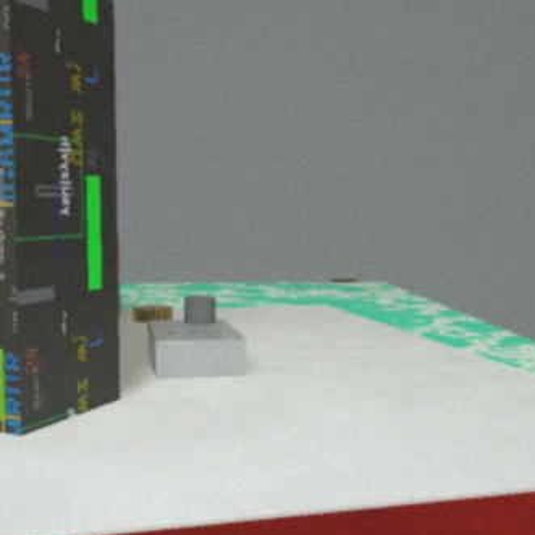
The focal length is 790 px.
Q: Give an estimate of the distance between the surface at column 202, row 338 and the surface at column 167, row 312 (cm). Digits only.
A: 28.8
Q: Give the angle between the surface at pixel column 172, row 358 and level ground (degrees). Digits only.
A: 90
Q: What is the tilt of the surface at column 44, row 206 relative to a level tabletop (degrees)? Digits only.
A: 90
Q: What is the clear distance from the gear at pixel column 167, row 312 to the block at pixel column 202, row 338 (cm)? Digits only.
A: 17.6
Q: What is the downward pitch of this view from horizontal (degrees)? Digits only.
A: 4
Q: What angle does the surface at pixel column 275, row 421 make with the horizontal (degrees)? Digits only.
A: 0
